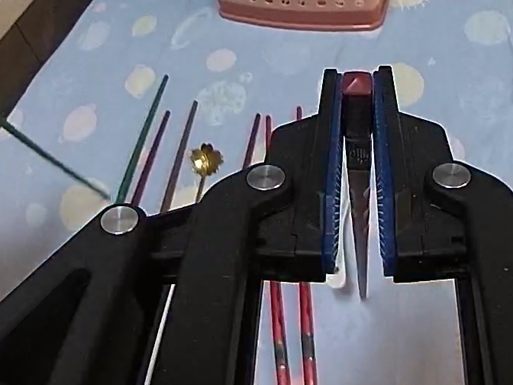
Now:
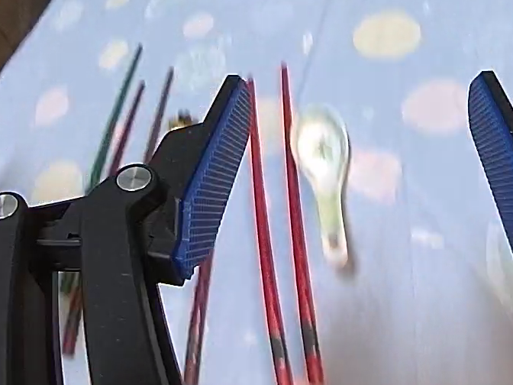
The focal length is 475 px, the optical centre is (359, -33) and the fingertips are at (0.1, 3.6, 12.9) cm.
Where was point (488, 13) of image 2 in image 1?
[486, 70]
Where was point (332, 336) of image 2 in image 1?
[327, 346]
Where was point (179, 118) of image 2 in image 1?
[202, 149]
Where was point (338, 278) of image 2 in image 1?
[335, 297]
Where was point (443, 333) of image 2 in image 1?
[421, 350]
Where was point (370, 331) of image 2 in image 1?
[359, 344]
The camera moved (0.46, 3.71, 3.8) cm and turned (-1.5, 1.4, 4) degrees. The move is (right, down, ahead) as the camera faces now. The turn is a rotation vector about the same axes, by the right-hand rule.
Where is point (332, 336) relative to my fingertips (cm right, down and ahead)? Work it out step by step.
In image 1: (327, 346)
Lens distortion: too large to triangulate
Depth ≈ 19.6 cm
Right of the camera ≈ -1.4 cm
Down from the camera ≈ 19.6 cm
From the fingertips = (right, down, depth) - fingertips = (-1.4, 19.6, 19.6) - (0.1, 3.6, 12.9) = (-1.5, 16.0, 6.7) cm
Between the fingers? no
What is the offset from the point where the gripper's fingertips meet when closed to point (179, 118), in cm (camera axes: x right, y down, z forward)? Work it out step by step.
In image 1: (202, 149)
Lens distortion: too large to triangulate
Depth ≈ 32.3 cm
Right of the camera ≈ -13.4 cm
Down from the camera ≈ 11.2 cm
From the fingertips = (right, down, depth) - fingertips = (-13.4, 11.2, 32.3) - (0.1, 3.6, 12.9) = (-13.5, 7.6, 19.4) cm
Between the fingers? no
